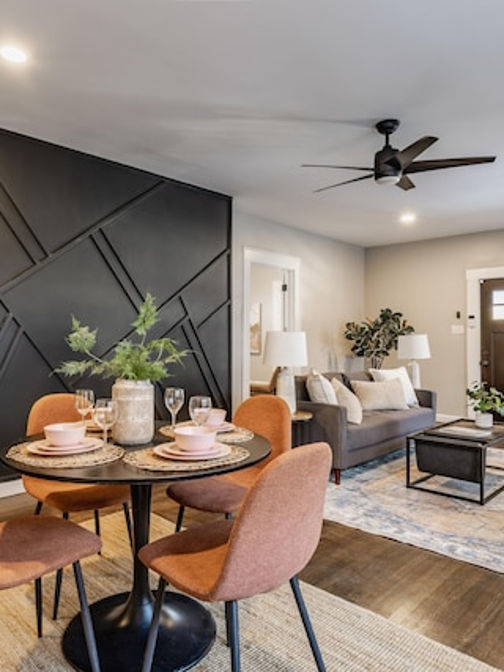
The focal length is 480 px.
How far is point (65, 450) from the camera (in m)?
1.744
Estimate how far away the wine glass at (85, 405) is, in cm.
201.4
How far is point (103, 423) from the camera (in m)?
1.879
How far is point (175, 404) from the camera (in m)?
2.053
